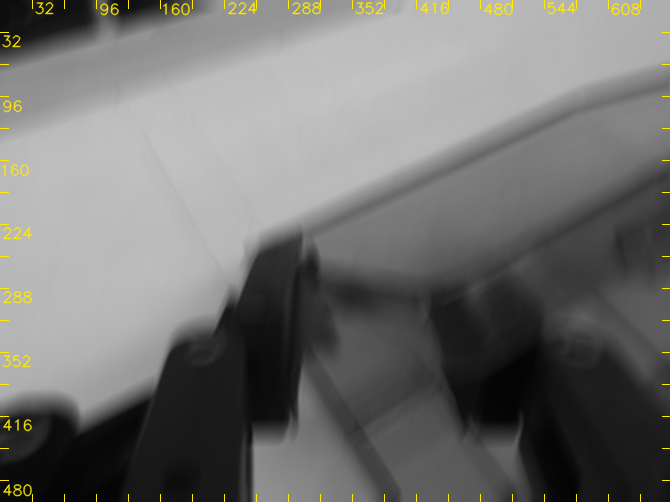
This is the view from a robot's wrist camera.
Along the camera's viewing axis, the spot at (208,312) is 21.2 centimetres out.
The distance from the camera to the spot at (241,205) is 24.6 centimetres.
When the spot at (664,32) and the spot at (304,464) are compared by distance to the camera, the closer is the spot at (304,464).
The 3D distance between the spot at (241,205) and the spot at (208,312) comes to 6.4 centimetres.
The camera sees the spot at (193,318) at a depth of 21.0 centimetres.
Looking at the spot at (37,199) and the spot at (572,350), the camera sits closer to the spot at (572,350).
